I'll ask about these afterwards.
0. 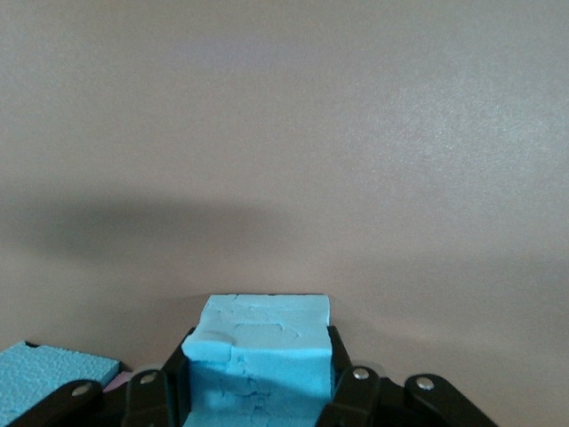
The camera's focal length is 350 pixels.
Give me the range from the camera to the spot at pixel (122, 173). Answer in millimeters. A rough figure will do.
182 millimeters

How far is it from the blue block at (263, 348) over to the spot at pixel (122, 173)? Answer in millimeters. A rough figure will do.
120 millimeters

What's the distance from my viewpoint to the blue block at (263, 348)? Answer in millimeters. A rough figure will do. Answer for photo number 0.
126 millimeters

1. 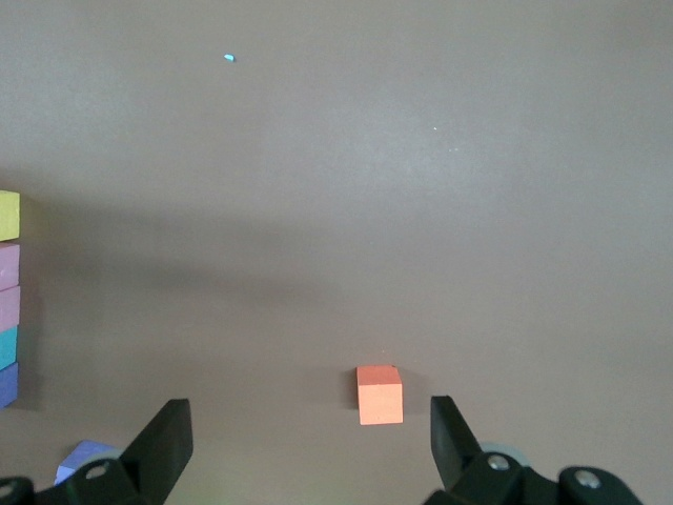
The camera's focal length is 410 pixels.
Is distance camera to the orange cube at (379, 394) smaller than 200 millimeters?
No

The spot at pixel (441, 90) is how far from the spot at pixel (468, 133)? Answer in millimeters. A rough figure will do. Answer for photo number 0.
25 millimeters

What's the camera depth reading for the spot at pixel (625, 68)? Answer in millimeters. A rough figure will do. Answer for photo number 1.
537 millimeters

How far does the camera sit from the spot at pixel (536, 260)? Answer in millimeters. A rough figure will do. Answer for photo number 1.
585 millimeters

